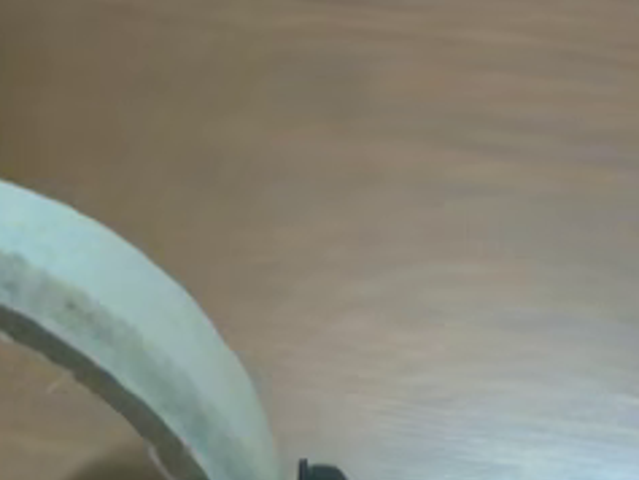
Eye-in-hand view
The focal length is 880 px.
What distance is the spot at pixel (343, 47) from the camera at?
Answer: 28 cm
how far away is the spot at pixel (540, 208) from the camera in this shot
Answer: 29 cm
For this image, determine the depth of the spot at pixel (537, 171).
Answer: 29 cm
Please report the distance between the lens and the spot at pixel (543, 98).
Answer: 29 cm
What depth would a depth sensor at the camera report for the spot at pixel (262, 90)?
Answer: 28 cm
Distance of the spot at pixel (567, 365) from the lens?
Answer: 30 cm
How far back from the lens is the spot at pixel (602, 55)?
Answer: 29 cm
